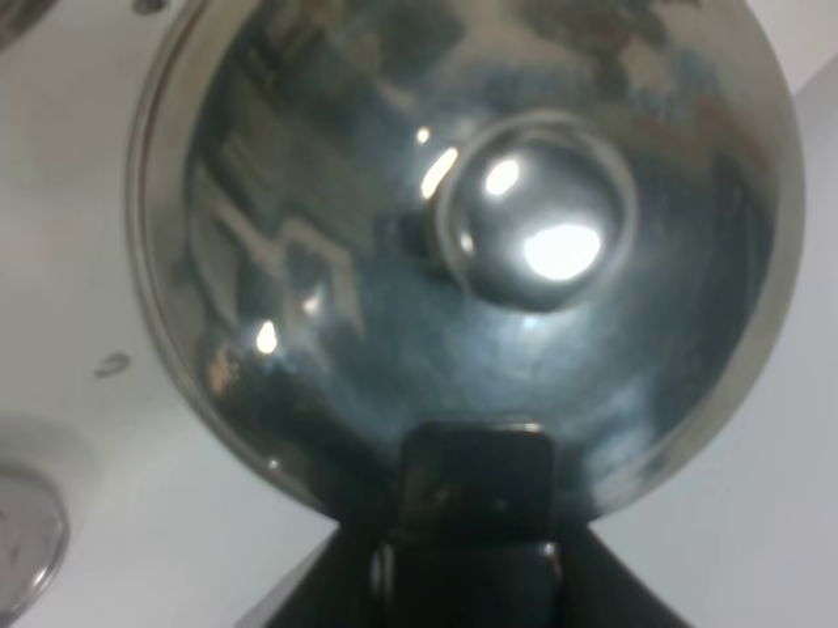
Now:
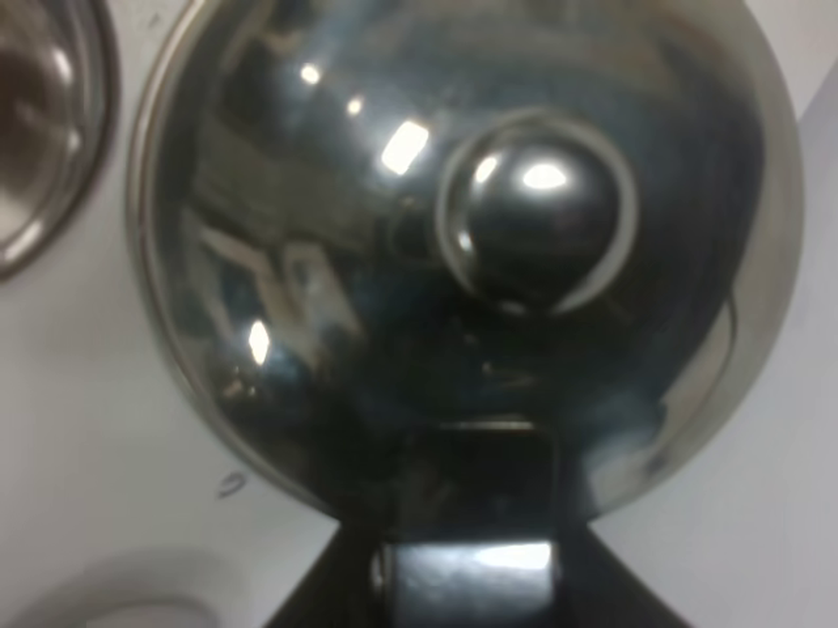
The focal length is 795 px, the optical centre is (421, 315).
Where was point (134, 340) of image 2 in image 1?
[40, 180]
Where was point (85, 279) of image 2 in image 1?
[1, 95]
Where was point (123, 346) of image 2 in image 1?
[27, 183]
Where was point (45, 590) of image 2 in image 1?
out of view
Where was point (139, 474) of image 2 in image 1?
[11, 327]
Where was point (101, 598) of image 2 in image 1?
out of view
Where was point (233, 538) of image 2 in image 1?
[99, 415]
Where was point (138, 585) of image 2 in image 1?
out of view
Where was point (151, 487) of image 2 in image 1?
[21, 344]
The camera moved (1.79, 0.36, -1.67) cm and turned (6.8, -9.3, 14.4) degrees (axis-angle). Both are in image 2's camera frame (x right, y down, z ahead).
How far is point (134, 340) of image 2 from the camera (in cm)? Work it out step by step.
Match in image 1: (40, 180)
Lens distortion: small
Corrected for the turn = (40, 180) rotated by (-6.8, 9.3, -14.4) degrees = (181, 357)
Parallax in x = 181 - 134 = 47 px
Pixels from centre = 181 - 421 = -240 px
Depth = (focal length * move right - pixels from centre * move ahead) / parallax = (795 * 1.79 - (-240) * (-1.67)) / 47 = (1423.05 - 400.8) / 47 = 1022.25 / 47 = 21.8 cm
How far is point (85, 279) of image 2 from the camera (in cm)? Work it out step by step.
Match in image 1: (1, 95)
Lens distortion: small
Corrected for the turn = (1, 95) rotated by (-6.8, 9.3, -14.4) degrees = (133, 290)
Parallax in x = 133 - 85 = 48 px
Pixels from centre = 133 - 421 = -288 px
Depth = (focal length * move right - pixels from centre * move ahead) / parallax = (795 * 1.79 - (-288) * (-1.67)) / 48 = (1423.05 - 480.96) / 48 = 942.09 / 48 = 19.6 cm
